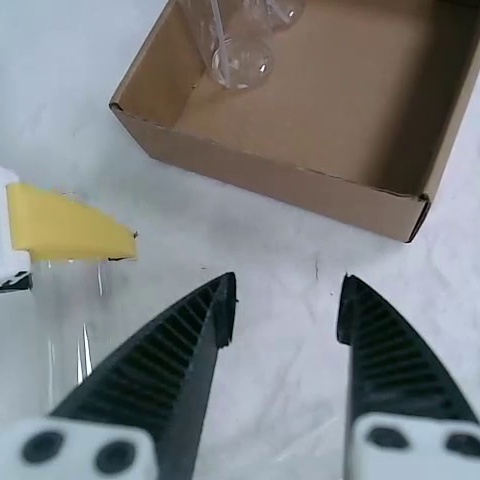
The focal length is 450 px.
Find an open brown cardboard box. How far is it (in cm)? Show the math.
Position in the image: (279, 180)
Endpoints: (156, 22), (459, 124)
Span in the image = √((459 − 156)² + (124 − 22)²) = 320 px
True span ≈ 15.8 cm
Distance from the camera = focal length × true span ÷ span in the image = 450 × 15.8 ÷ 320 = 22.2 cm
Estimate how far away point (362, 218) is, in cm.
22.1
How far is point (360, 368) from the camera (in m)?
0.10
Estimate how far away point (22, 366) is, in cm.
23.0
